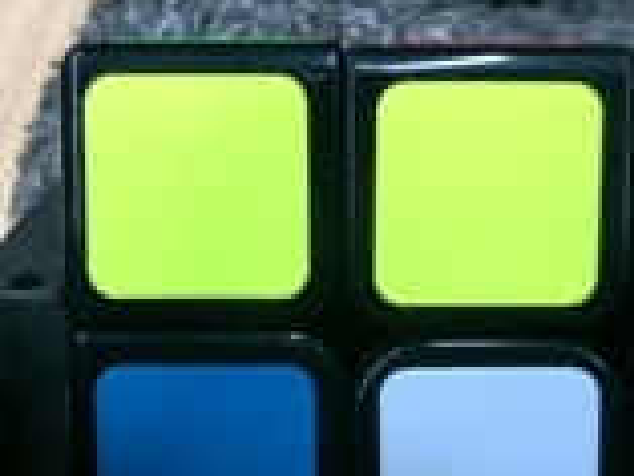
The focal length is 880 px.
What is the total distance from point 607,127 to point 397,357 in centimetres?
2.4

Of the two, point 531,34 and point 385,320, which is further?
point 531,34

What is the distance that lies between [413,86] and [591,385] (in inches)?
1.07

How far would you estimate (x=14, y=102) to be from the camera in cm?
28.3

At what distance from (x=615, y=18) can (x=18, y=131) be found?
0.192 m

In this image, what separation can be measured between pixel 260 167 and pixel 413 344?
0.72 inches

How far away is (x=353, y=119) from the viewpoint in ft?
0.218

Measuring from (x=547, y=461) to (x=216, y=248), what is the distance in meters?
0.031

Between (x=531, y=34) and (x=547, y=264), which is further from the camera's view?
(x=531, y=34)

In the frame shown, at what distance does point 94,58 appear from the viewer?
0.067 meters

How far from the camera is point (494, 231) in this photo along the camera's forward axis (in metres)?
0.067

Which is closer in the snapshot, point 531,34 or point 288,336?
point 288,336

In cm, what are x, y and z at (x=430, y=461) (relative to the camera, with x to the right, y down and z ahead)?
(0.9, 1.8, 6.9)

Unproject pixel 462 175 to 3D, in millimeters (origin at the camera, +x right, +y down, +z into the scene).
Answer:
(11, -5, 66)

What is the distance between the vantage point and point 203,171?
0.067m

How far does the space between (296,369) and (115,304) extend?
0.015 meters

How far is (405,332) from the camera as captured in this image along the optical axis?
0.069 m

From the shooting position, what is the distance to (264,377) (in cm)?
6.9

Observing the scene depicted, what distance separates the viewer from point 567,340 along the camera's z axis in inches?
2.67

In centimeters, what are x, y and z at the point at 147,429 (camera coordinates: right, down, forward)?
(-1.3, 1.5, 7.0)

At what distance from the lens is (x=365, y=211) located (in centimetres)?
6.7
